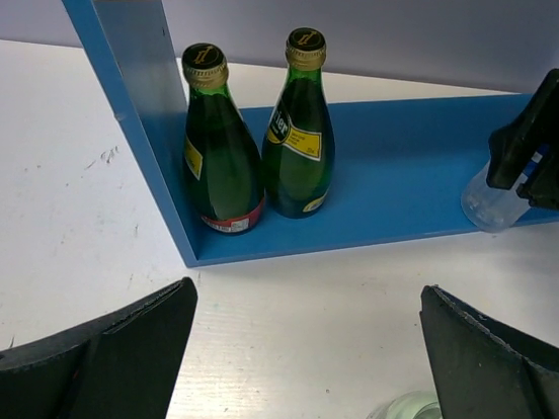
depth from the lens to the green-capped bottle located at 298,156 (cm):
34.1
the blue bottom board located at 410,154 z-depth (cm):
48.2
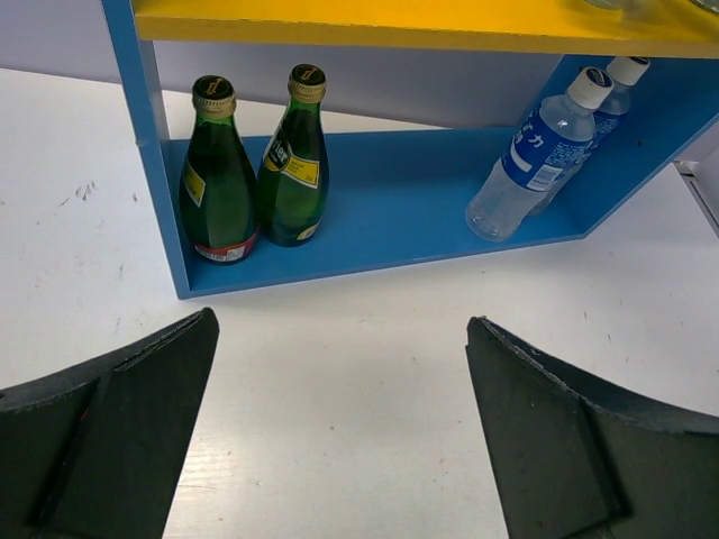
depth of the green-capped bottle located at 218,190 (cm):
34.9
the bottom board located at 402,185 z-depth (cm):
55.1
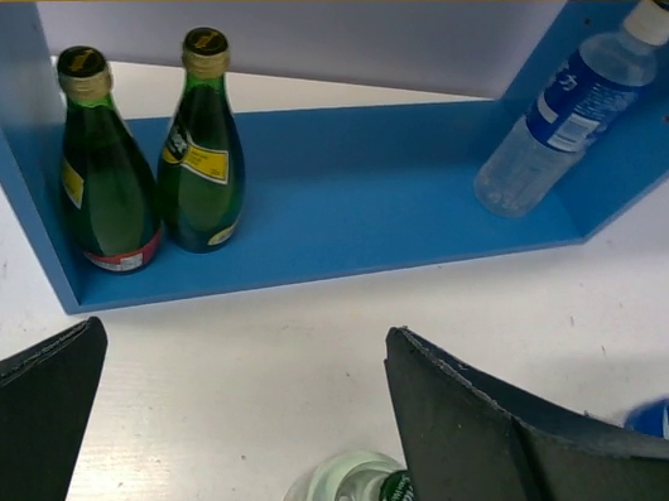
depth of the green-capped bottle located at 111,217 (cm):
35.2
